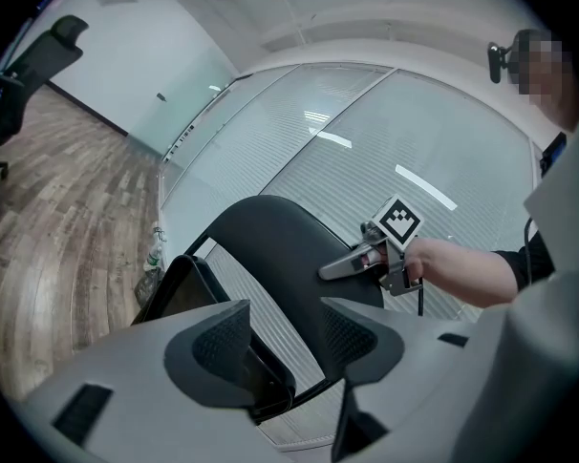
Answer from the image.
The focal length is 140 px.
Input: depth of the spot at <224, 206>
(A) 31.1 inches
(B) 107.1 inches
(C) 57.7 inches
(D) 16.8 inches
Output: (A)
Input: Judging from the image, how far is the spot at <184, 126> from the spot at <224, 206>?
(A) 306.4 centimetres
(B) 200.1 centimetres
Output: (A)
